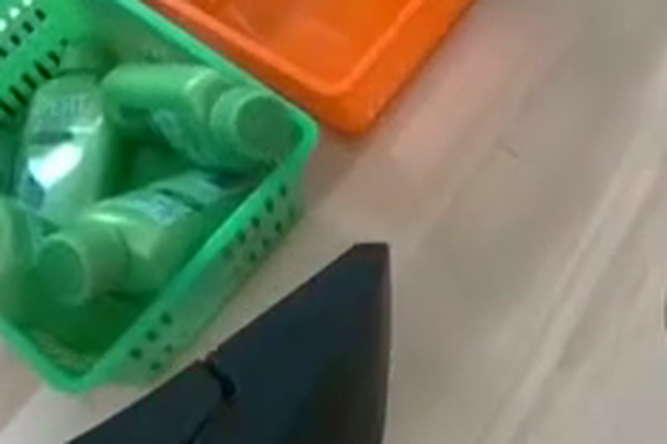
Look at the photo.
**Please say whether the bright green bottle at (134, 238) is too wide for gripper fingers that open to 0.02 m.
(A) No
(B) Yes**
(B) Yes

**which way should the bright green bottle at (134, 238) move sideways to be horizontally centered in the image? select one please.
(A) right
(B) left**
(A) right

